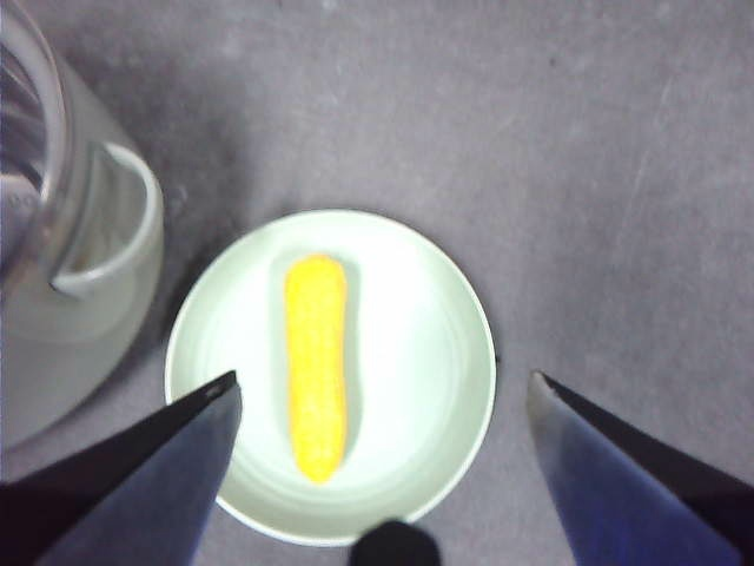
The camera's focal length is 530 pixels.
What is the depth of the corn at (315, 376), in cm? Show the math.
Physical size ≈ 13.5 cm
Edge pixels: (315, 255), (315, 482)
Size in pixels = 482 - 255 = 227 px
Distance = focal length * physical size / size in pixels = 530 * 13.5 / 227 = 31.5 cm
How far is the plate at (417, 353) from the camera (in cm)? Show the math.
Physical size ≈ 20.2 cm
Edge pixels: (261, 228), (409, 521)
Size in pixels = sqrt((409 - 261)^2 + (521 - 228)^2) = 328 px
Distance = focal length * physical size / size in pixels = 530 * 20.2 / 328 = 32.6 cm
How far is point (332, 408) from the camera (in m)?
0.308
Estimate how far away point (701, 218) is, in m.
0.395
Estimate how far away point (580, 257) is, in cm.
38.2
